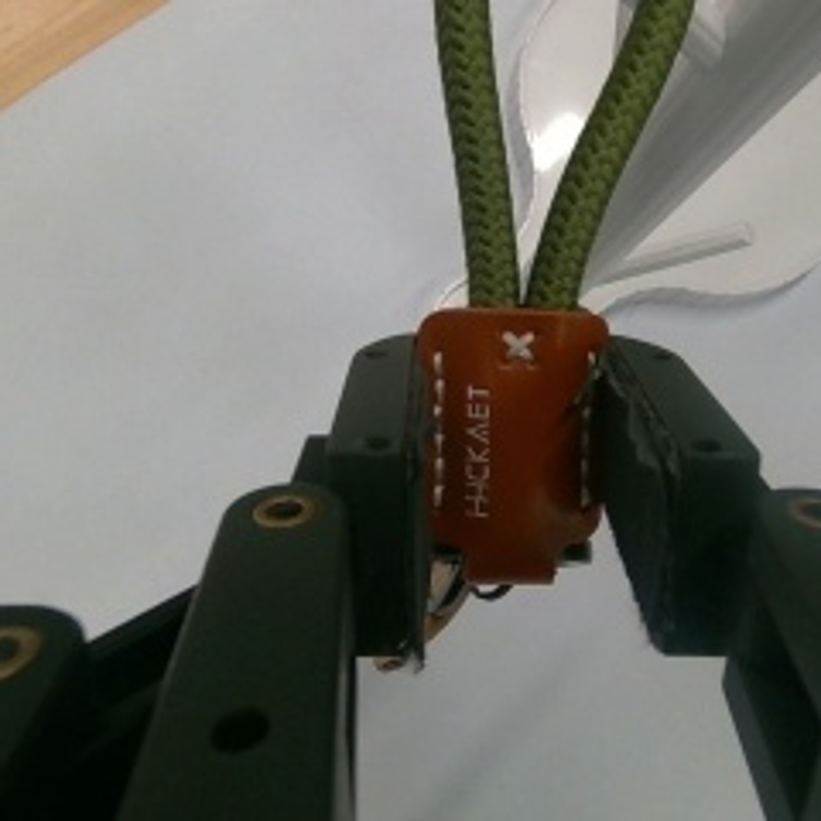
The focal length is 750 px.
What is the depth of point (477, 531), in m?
0.095
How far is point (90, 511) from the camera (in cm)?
26.3
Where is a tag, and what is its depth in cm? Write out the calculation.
Pixel: (507, 360)
Edge pixels: (513, 309), (513, 583)
Size in the image = 583 − 309 = 274 px
Actual size ≈ 3.5 cm
Depth = focal length × actual size / size in the image = 750 × 3.5 / 274 = 9.6 cm
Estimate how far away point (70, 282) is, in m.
0.275
